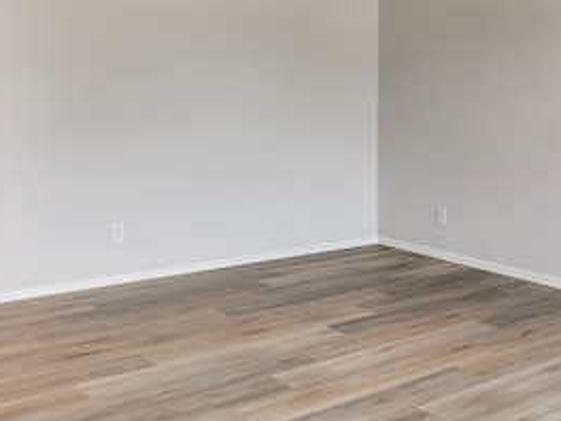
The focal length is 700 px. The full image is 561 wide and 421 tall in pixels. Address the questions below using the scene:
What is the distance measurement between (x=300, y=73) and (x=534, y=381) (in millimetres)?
2729

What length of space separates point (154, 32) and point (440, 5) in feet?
6.86

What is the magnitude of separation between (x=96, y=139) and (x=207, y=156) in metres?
0.81

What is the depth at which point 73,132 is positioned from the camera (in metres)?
4.11

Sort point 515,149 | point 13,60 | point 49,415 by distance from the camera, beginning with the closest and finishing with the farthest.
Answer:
point 49,415
point 13,60
point 515,149

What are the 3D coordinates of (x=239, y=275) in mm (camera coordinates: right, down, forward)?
(-283, 402, 4702)

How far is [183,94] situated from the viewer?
454cm

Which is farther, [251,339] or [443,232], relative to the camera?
[443,232]

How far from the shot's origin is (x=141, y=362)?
321 centimetres

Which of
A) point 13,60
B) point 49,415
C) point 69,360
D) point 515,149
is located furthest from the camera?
point 515,149

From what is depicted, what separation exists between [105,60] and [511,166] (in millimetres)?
2689

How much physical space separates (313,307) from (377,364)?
2.80 ft

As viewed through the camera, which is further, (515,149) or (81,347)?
(515,149)

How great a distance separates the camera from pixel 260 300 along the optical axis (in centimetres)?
417

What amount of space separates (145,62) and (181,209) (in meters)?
0.99

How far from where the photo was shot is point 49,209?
409cm

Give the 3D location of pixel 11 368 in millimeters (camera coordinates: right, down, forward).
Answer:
(-1165, 669, 3088)

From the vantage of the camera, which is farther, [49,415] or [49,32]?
[49,32]

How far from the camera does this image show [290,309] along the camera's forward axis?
4.03 meters

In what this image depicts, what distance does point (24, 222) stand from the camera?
4.01 m

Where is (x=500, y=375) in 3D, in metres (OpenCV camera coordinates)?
(0.91, 0.67, 3.19)

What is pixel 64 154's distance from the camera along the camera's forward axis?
13.5 feet

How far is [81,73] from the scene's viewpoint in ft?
13.4
